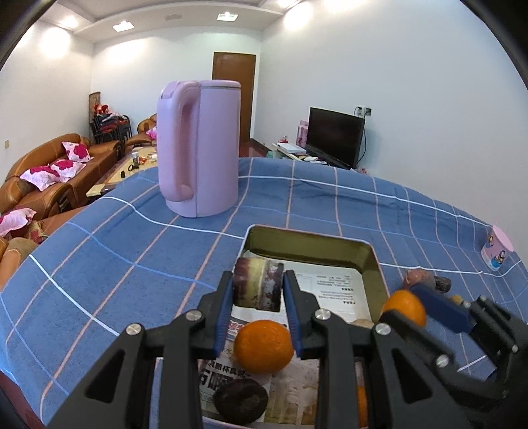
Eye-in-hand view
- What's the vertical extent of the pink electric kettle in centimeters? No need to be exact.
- Roughly 20 cm
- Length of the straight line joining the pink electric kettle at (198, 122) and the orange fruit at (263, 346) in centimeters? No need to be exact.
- Roughly 26 cm
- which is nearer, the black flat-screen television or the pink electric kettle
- The pink electric kettle
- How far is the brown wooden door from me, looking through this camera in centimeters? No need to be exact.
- Roughly 317 cm
